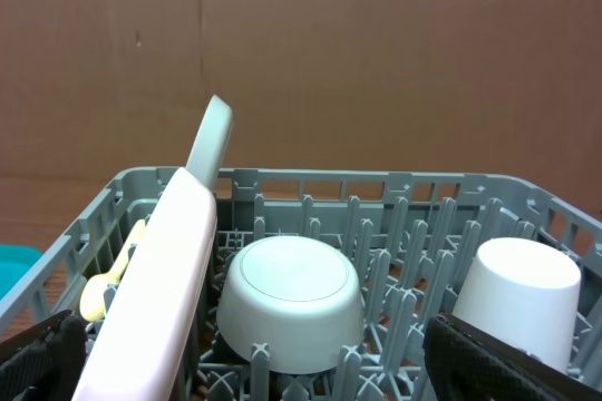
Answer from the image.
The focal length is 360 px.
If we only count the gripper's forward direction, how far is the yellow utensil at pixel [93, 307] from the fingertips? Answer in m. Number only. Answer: 0.168
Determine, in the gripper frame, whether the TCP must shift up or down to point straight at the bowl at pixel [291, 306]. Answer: down
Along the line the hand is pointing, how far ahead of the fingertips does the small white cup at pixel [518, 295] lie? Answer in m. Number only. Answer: 0.110
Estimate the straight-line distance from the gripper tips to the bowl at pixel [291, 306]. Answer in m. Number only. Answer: 0.150
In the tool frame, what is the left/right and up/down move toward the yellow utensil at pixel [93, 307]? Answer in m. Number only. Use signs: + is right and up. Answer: (-0.138, -0.141)
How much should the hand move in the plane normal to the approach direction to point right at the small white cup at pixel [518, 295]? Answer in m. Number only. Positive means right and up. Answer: (0.166, -0.078)
